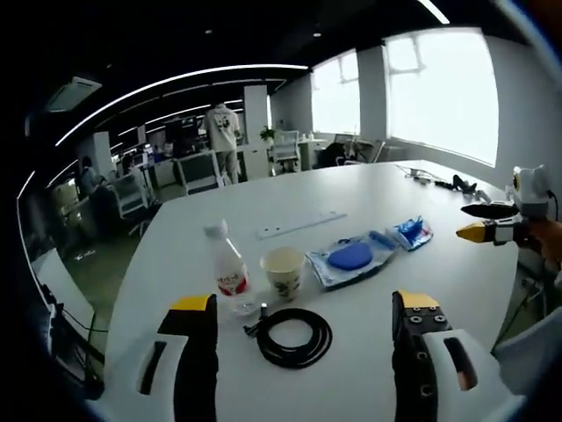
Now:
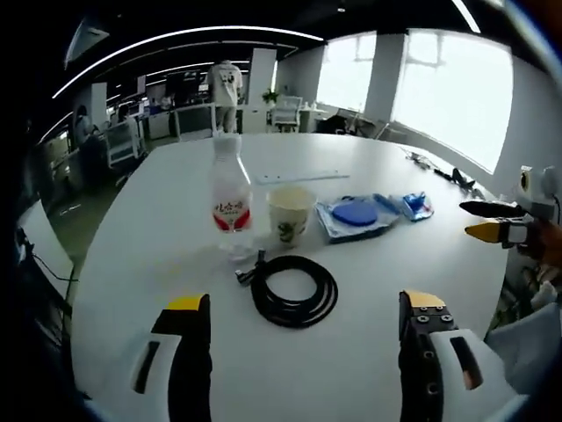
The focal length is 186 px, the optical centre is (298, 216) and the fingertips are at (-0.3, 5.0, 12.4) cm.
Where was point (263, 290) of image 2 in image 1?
[266, 340]
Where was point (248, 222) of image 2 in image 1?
[246, 288]
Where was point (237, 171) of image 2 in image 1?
[229, 250]
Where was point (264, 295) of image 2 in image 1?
[268, 344]
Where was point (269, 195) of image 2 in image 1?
[262, 261]
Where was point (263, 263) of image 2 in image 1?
[265, 317]
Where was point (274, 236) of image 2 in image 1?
[273, 292]
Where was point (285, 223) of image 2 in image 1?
[280, 283]
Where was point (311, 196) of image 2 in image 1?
[299, 256]
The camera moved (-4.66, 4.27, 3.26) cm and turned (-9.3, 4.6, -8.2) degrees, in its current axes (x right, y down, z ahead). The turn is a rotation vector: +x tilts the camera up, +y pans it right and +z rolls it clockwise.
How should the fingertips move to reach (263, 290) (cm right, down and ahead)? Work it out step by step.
Match in image 1: (266, 340)
Lens distortion: too large to triangulate
Estimated depth: about 21.9 cm
Right of the camera: about -4.5 cm
Down from the camera: about 9.3 cm
Offset = (right, down, depth) - fingertips = (-4.5, 9.3, 21.9) - (-0.3, 5.0, 12.4) = (-4.2, 4.3, 9.5) cm
Is that point where the fingertips would close? no
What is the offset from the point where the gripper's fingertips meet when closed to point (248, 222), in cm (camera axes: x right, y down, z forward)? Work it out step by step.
Match in image 1: (246, 288)
Lens distortion: too large to triangulate
Estimated depth: about 23.0 cm
Right of the camera: about -6.5 cm
Down from the camera: about 0.8 cm
Offset = (right, down, depth) - fingertips = (-6.5, 0.8, 23.0) - (-0.3, 5.0, 12.4) = (-6.2, -4.2, 10.6) cm
Is that point where the fingertips would close? no
